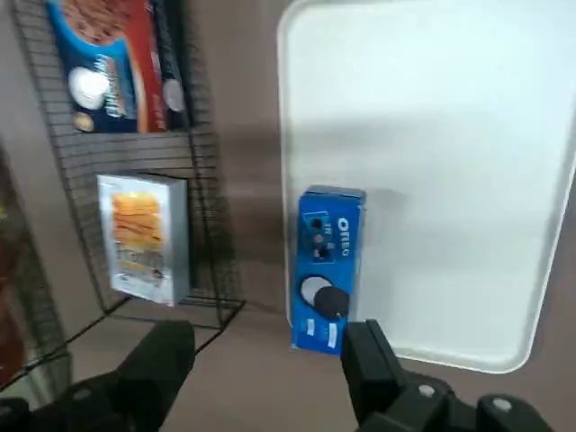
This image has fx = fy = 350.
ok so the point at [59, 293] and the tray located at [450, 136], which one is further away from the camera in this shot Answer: The point at [59, 293].
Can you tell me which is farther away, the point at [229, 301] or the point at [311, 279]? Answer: The point at [229, 301].
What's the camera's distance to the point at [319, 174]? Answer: Roughly 38.1 cm.
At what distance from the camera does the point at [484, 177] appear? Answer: Roughly 33.3 cm.
